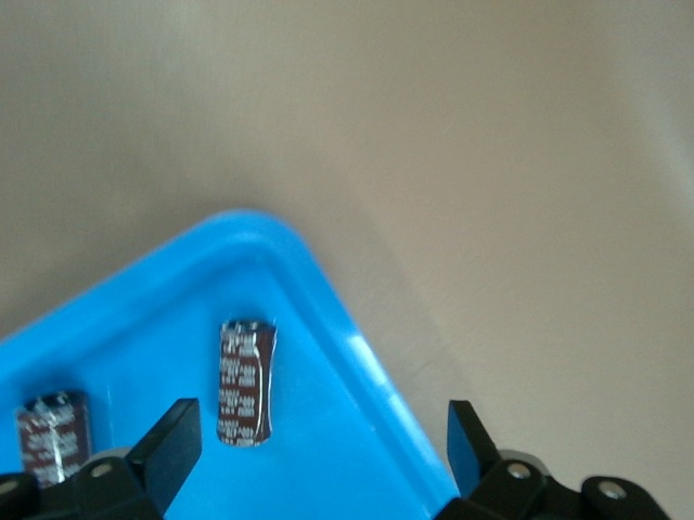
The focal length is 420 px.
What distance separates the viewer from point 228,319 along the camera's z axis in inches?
9.07

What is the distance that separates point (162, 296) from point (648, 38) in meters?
0.33

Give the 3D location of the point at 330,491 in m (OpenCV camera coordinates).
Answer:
(-0.012, 0.135, 0.249)

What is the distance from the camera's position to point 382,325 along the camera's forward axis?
0.25 m

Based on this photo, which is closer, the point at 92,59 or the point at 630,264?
the point at 92,59

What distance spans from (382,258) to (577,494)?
16.3cm

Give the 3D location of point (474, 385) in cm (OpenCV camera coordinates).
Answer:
(7.9, 7.7, 26.7)

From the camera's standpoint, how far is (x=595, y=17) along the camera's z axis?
259mm

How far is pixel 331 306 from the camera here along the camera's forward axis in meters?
0.21

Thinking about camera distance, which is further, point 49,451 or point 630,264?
point 630,264

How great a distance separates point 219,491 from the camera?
0.24m

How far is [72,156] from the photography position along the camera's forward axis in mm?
214

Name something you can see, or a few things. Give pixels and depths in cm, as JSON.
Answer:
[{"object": "electrolytic capacitor", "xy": [247, 382], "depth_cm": 21.6}, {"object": "tray floor", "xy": [324, 293], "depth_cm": 21.3}]

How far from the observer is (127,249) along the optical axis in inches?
8.79

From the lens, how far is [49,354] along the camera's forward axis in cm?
19.4

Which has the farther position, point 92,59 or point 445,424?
point 445,424

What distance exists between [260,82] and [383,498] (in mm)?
253

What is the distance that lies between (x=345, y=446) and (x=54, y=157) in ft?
0.73
